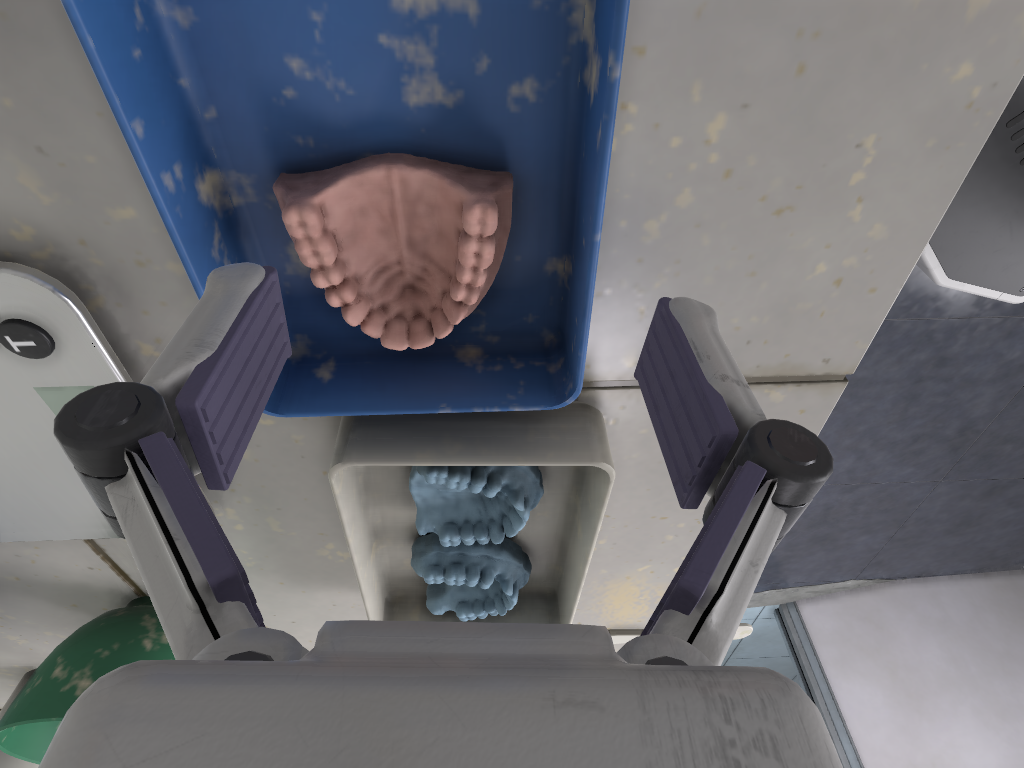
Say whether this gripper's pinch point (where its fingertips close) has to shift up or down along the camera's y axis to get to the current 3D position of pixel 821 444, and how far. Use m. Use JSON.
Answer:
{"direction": "down", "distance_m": 0.023}

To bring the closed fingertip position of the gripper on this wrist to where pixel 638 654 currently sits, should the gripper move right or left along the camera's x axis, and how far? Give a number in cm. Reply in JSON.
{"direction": "right", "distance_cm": 2.5}

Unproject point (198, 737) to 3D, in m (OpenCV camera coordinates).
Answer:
(-0.026, 0.029, 0.047)

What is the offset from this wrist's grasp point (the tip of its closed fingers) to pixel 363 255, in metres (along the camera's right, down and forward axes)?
(-0.041, -0.032, 0.059)

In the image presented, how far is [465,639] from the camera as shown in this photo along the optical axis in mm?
61

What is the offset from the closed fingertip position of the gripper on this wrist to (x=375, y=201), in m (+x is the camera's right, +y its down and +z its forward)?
(-0.034, -0.047, 0.048)

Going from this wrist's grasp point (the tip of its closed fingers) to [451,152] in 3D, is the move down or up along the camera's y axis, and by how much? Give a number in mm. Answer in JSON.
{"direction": "up", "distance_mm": 64}

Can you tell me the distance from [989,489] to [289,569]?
80.99 inches

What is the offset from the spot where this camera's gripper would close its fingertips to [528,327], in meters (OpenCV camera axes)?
(0.017, -0.011, 0.103)

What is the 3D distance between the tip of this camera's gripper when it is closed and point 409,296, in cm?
7.7

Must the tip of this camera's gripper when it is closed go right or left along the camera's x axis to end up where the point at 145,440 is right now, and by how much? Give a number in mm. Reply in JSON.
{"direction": "left", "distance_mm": 46}

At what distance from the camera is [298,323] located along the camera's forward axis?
0.761ft

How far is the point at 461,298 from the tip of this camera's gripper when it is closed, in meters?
0.059

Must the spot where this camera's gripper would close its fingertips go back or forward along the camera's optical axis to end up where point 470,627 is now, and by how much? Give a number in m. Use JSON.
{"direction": "back", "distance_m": 0.074}

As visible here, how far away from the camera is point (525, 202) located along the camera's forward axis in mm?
200

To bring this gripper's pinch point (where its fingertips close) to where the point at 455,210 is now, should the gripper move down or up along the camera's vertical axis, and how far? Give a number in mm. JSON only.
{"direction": "up", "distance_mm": 43}

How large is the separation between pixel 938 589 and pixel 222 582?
2.614 meters

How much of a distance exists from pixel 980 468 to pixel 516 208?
1.966 meters

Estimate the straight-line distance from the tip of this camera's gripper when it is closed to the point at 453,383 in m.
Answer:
0.093

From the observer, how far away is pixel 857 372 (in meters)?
1.330
